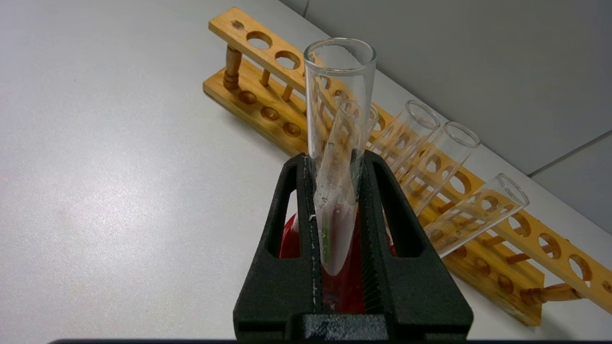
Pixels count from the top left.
- the rack at (267, 95) camera depth (m): 0.334
- point (299, 53) or point (272, 320) nearer camera: point (272, 320)
- point (556, 119) or point (81, 100) in front: point (81, 100)
- depth at point (252, 255) (m): 0.258
- distance from point (252, 255) to point (61, 320) (m): 0.129
